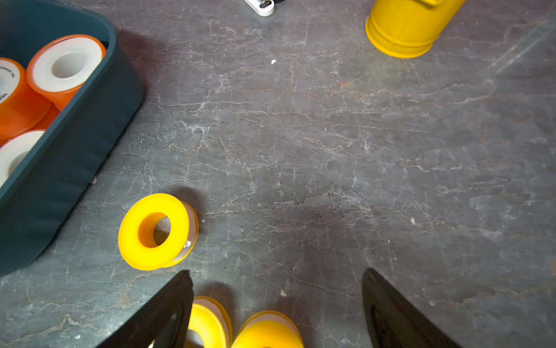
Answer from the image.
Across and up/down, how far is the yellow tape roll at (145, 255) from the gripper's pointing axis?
10 centimeters to the left, 4 centimeters down.
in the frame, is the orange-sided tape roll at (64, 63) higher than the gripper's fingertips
Yes.
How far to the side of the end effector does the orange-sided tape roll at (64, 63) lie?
21 centimeters to the left.
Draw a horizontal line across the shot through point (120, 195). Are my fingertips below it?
Yes.
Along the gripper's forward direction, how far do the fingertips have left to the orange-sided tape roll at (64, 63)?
~15 centimeters.
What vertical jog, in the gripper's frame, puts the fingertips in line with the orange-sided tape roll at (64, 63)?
9 centimeters up.
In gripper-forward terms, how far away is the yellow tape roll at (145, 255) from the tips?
~5 centimeters.
